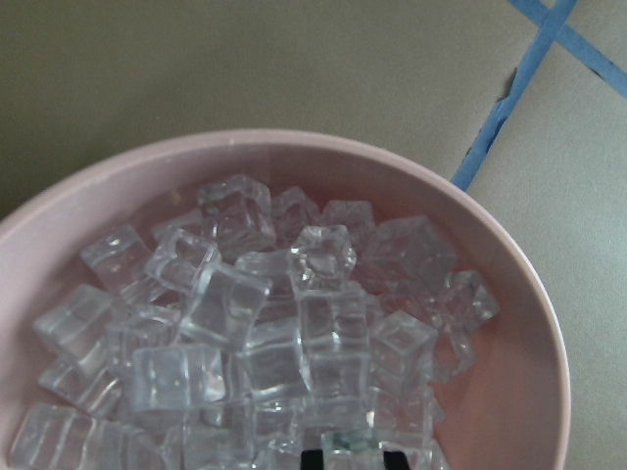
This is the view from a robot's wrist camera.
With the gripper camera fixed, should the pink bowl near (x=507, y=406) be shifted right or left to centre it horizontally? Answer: left
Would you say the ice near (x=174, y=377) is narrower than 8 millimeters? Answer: No.
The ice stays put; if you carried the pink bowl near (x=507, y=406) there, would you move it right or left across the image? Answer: left
